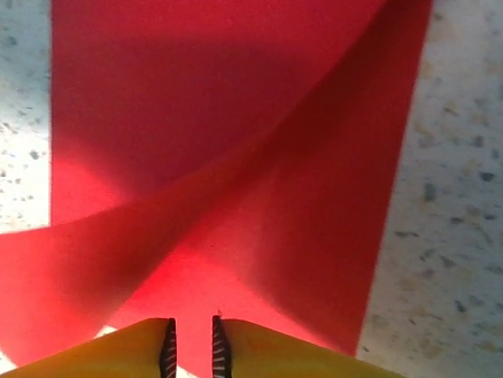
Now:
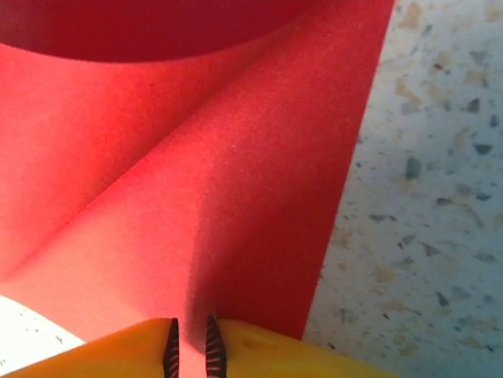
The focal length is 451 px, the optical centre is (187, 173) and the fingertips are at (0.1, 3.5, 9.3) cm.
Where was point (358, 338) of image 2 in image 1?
[389, 341]
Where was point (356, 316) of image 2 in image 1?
[386, 321]
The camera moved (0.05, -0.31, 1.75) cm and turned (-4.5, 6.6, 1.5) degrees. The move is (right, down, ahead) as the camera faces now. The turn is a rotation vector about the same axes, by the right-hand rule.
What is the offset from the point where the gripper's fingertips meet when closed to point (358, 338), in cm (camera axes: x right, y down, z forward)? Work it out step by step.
In image 1: (389, 341)
Lens distortion: small
Corrected for the turn = (389, 341) rotated by (4.5, -6.6, -1.5) degrees = (329, 291)
Parallax in y = 291 - 338 = -47 px
Pixels from centre = 291 - 173 = 118 px
Depth = (focal length × move down - pixels from centre × move ahead) / parallax = (451 × (-0.31) - 118 × 1.75) / (-47) = (-139.81 - 206.5) / (-47) = -346.31 / (-47) = 7.4 cm
Right of the camera = (x - centre x) × depth / focal length = (358 - 187) × 7.4 / 451 = 2.8 cm
Down from the camera = (y - centre y) × depth / focal length = (338 - 173) × 7.4 / 451 = 2.7 cm
Offset = (right, down, depth) - fingertips = (2.8, 2.7, 7.4) - (0.1, 3.5, 9.3) = (2.7, -0.8, -1.9) cm
Would the fingertips close on that exact spot? maybe
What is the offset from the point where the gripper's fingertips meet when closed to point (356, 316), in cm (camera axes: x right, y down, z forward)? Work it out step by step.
In image 1: (386, 321)
Lens distortion: small
Corrected for the turn = (386, 321) rotated by (4.5, -6.6, -1.5) degrees = (326, 273)
Parallax in y = 273 - 316 = -43 px
Pixels from centre = 273 - 173 = 100 px
Depth = (focal length × move down - pixels from centre × move ahead) / parallax = (451 × (-0.31) - 100 × 1.75) / (-43) = (-139.81 - 175) / (-43) = -314.81 / (-43) = 7.3 cm
Right of the camera = (x - centre x) × depth / focal length = (356 - 187) × 7.3 / 451 = 2.7 cm
Down from the camera = (y - centre y) × depth / focal length = (316 - 173) × 7.3 / 451 = 2.3 cm
Offset = (right, down, depth) - fingertips = (2.7, 2.3, 7.3) - (0.1, 3.5, 9.3) = (2.6, -1.2, -2.0) cm
Would the fingertips close on that exact spot? no
